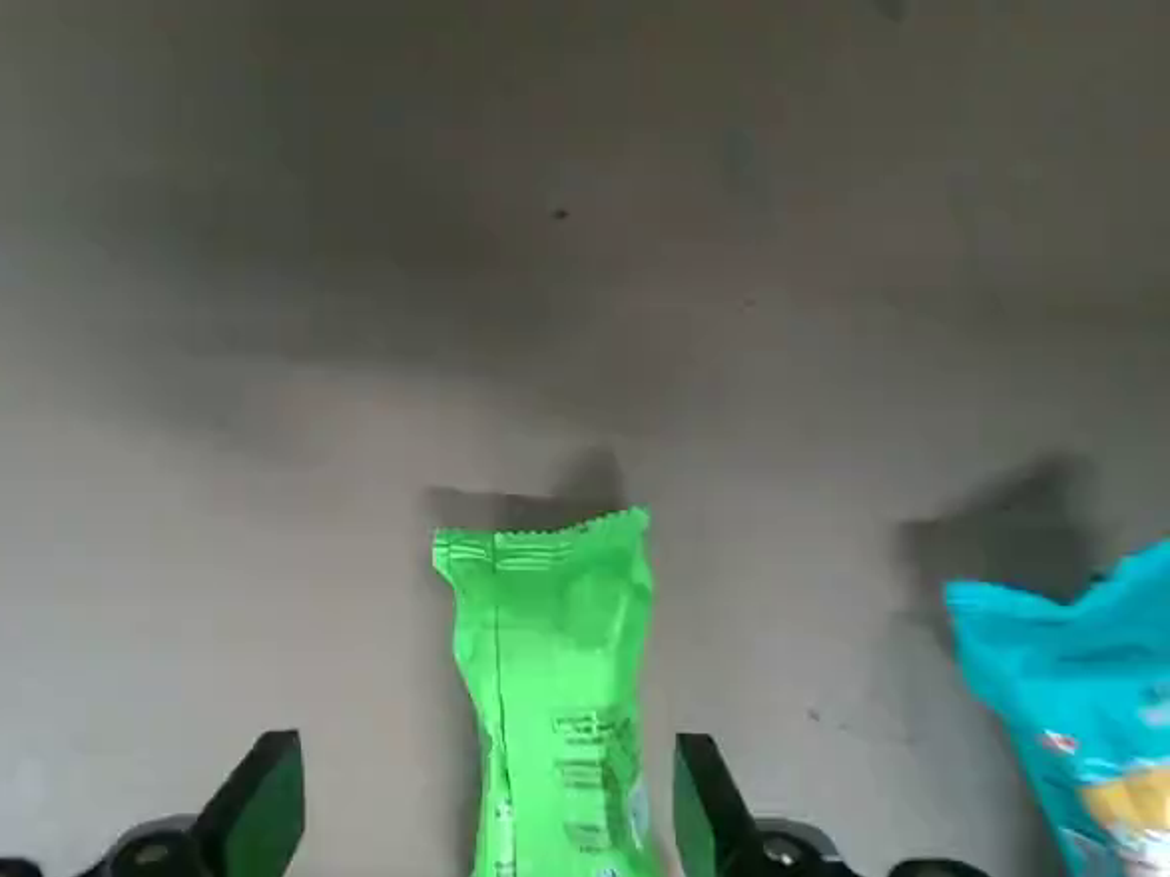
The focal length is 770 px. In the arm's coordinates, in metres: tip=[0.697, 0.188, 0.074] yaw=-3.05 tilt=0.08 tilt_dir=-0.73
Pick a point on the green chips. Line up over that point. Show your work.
Green chips: pixel (555, 736)
Spot straight below the gripper: (505, 707)
Error right in the image ≈ 0.011 m
Error up in the image ≈ -0.007 m
Image right, in the arm's axes = (cos(yaw), sin(yaw)) = (cos(-3.05), sin(-3.05)) = (-0.996, -0.091)
Image up, in the arm's axes = (-sin(yaw), cos(yaw)) = (0.091, -0.996)
Move = error right × image right + error up × image up = 0.011 × (-0.996, -0.091) + (-0.007) × (0.091, -0.996) = (-0.012, 0.006) m
Target = tip + move = (0.697, 0.188) + (-0.012, 0.006) = (0.685, 0.194) m
Distance to move = √((-0.012)² + 0.006²) = 0.013 m
Lined up before the move (within 0.02 m)? 0.013 < 0.02, so yes
